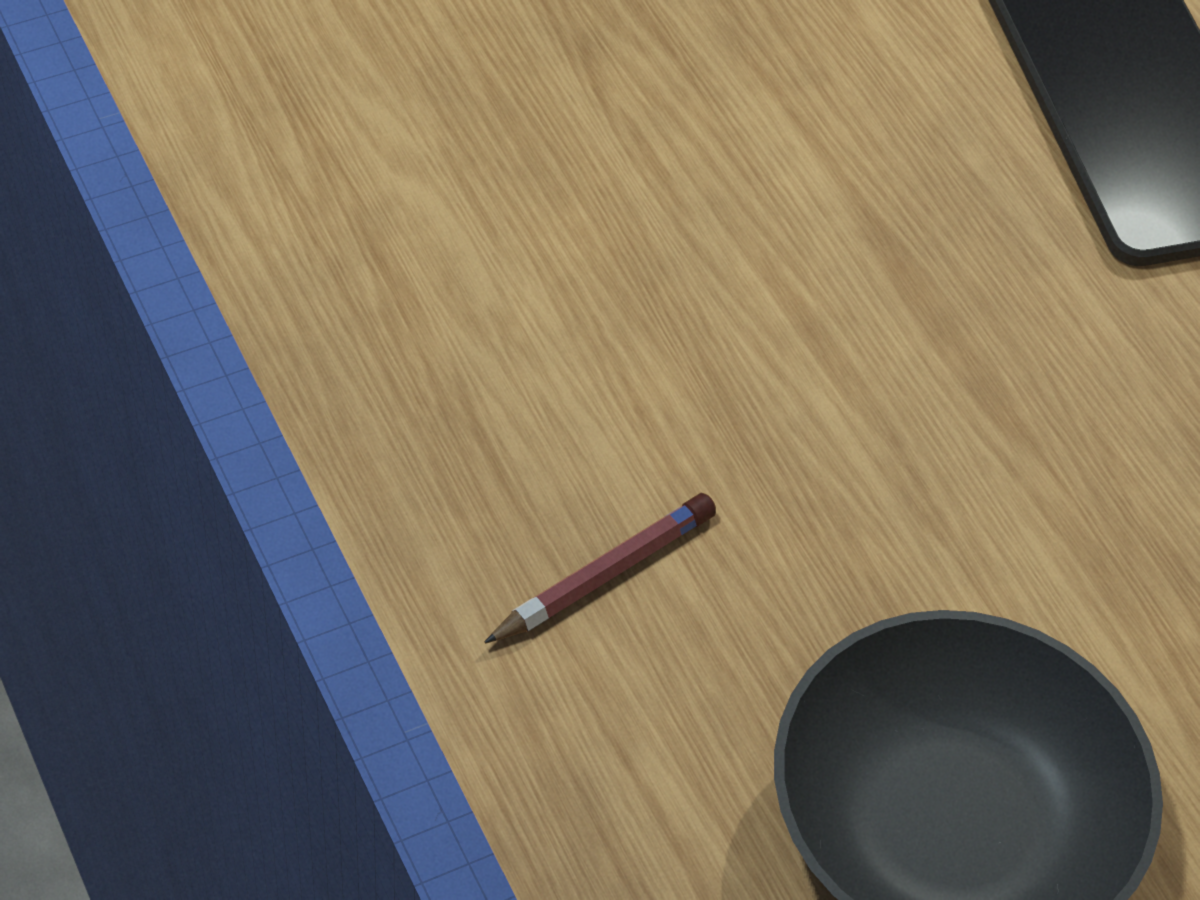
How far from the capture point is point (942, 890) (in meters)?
0.74

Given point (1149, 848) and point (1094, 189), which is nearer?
point (1149, 848)

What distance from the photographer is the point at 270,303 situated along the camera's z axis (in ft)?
2.80

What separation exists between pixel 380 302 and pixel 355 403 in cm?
4.3

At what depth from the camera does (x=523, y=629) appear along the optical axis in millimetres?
780

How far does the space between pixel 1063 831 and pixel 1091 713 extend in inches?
1.43

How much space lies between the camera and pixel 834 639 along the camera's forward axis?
791 mm

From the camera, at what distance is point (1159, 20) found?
94.6 centimetres

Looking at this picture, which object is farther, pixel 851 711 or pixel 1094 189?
pixel 1094 189

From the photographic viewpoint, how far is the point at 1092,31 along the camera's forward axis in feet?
3.08

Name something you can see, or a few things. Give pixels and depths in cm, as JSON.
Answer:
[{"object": "bowl", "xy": [965, 767], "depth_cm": 76.3}]

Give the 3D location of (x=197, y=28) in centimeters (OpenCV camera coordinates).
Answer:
(-14.6, -15.3, 92.4)

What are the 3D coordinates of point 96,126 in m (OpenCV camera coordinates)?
(-0.140, -0.090, 0.710)

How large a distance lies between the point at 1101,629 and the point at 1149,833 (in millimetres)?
89

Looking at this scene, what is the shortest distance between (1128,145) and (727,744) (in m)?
0.28

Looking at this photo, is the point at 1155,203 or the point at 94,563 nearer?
the point at 1155,203

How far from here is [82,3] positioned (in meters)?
0.93

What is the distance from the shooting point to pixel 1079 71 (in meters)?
0.93
